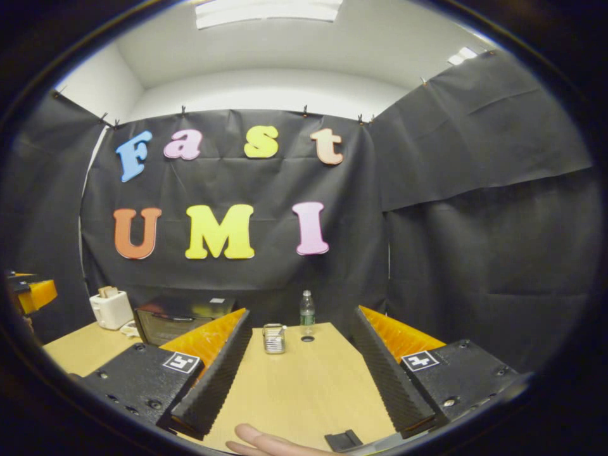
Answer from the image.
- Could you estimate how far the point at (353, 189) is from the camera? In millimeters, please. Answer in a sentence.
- The image puts the point at (353, 189) at a depth of 1185 mm.
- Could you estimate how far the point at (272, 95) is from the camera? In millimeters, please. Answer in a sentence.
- The image puts the point at (272, 95) at a depth of 1162 mm.
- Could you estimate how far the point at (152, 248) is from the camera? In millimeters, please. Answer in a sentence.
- The image puts the point at (152, 248) at a depth of 853 mm.
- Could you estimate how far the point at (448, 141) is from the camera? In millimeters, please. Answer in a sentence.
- The image puts the point at (448, 141) at a depth of 656 mm.
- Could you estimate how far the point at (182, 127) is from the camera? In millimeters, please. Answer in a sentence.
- The image puts the point at (182, 127) at a depth of 954 mm.
